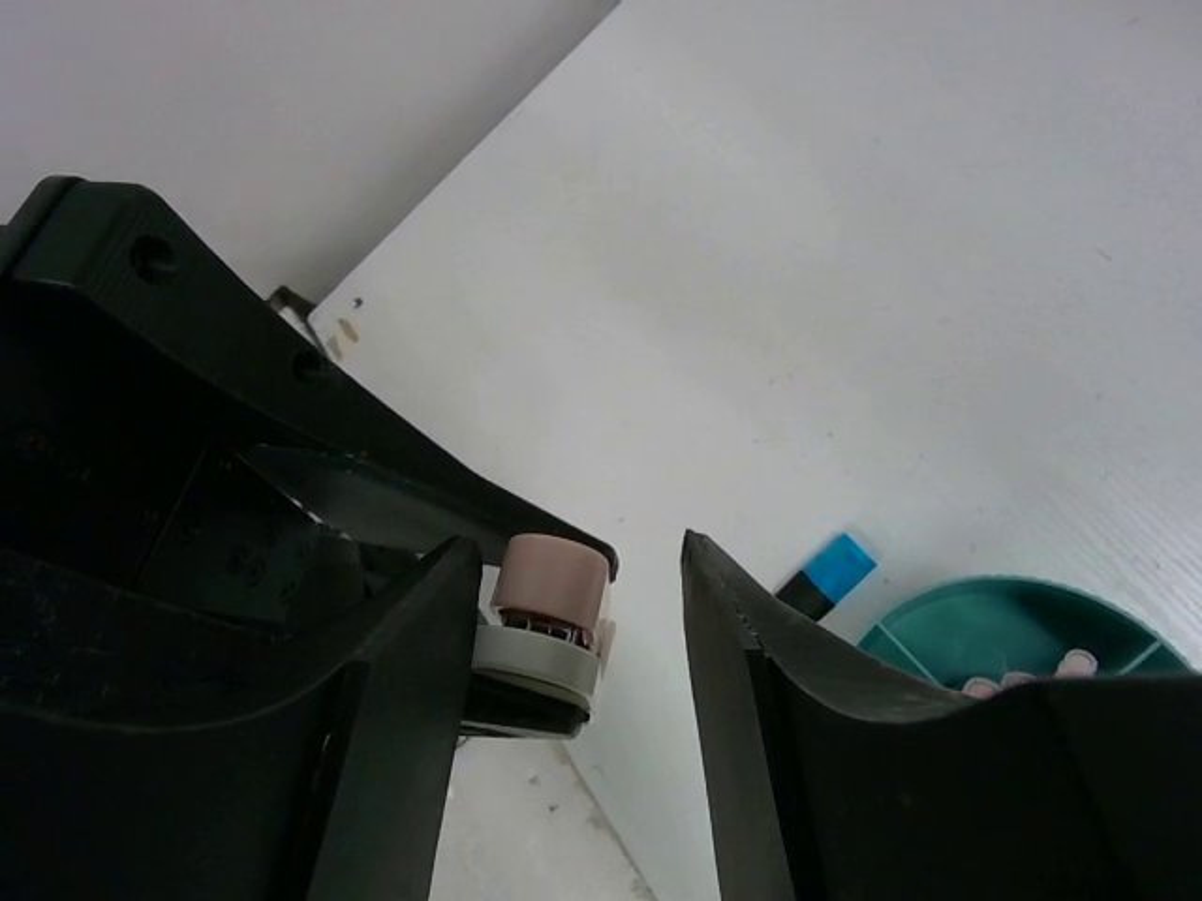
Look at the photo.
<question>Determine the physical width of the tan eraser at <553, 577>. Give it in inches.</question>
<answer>about 0.8 in</answer>
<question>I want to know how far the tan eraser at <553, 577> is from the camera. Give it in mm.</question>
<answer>about 148 mm</answer>
